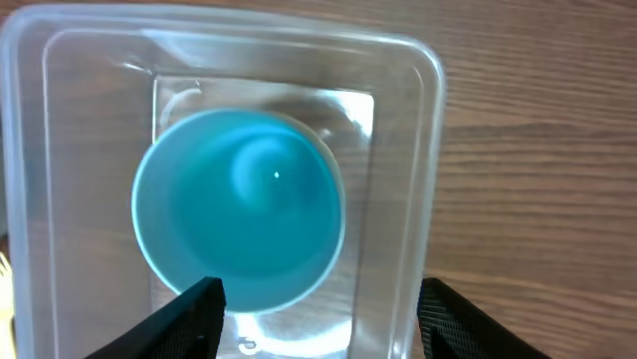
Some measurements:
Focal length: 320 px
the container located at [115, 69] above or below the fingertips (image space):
above
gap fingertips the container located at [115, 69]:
9 inches
